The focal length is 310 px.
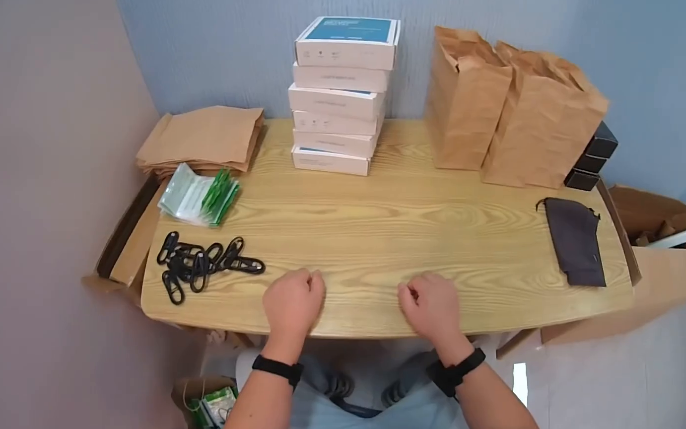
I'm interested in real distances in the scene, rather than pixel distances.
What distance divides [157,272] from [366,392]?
0.90 metres

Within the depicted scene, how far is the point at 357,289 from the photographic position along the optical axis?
0.54 meters

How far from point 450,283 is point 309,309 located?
0.803ft

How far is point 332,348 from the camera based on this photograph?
44.28 inches

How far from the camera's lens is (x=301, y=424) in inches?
20.07

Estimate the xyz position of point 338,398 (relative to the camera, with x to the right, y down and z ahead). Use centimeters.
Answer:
(-1.8, 66.9, 97.1)

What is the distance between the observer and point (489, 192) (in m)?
0.67

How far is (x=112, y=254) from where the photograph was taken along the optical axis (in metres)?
0.57

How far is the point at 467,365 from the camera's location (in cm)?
39.7

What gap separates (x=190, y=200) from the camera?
0.64 metres

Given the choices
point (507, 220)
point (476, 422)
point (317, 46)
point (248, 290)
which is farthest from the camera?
point (507, 220)

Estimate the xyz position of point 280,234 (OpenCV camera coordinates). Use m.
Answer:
(-0.127, 0.040, 0.604)

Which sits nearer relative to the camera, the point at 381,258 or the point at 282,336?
the point at 282,336

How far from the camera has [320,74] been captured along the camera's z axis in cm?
52.6

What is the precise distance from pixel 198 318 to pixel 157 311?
0.10 meters

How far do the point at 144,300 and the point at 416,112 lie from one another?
85.2 cm

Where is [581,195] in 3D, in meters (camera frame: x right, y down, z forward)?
(0.679, -0.065, 0.674)

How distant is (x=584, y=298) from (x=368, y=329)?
49.2 centimetres

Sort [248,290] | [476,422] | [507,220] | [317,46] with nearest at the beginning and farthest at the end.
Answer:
[476,422] < [317,46] < [248,290] < [507,220]

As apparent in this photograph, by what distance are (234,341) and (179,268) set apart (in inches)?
31.17

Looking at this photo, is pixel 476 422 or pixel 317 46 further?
pixel 317 46

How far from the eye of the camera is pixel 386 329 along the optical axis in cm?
49.8

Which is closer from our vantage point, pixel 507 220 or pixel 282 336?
pixel 282 336
